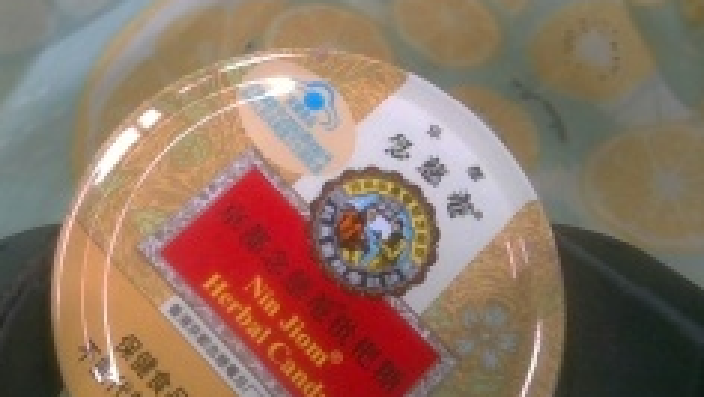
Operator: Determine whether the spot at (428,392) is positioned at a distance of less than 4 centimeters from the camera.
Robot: no
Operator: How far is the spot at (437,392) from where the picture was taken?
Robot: Close to 7.7 centimeters.
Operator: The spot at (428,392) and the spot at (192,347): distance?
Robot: Straight line: 2.8 centimeters.
